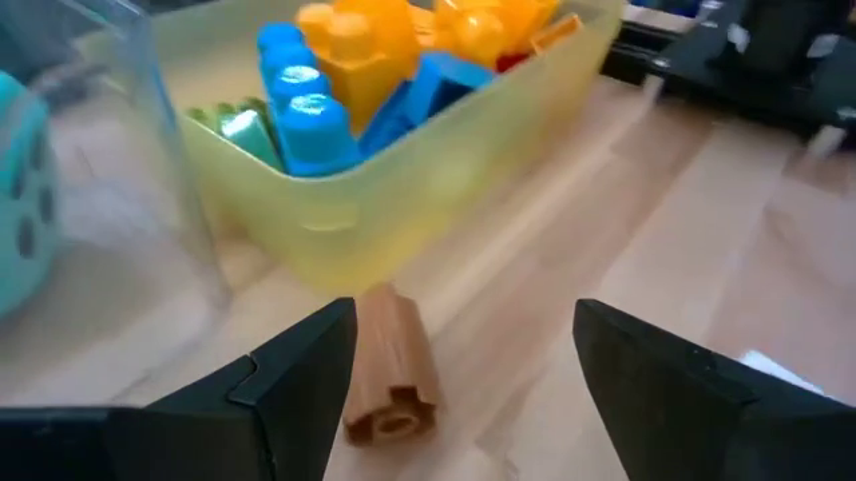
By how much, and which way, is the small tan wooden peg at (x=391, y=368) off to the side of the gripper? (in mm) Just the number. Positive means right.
-22

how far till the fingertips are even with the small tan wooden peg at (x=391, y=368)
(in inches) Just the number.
0.4

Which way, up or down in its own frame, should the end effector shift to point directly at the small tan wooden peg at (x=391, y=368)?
down

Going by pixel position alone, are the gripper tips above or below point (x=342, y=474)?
above

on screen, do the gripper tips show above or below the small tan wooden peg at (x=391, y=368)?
above

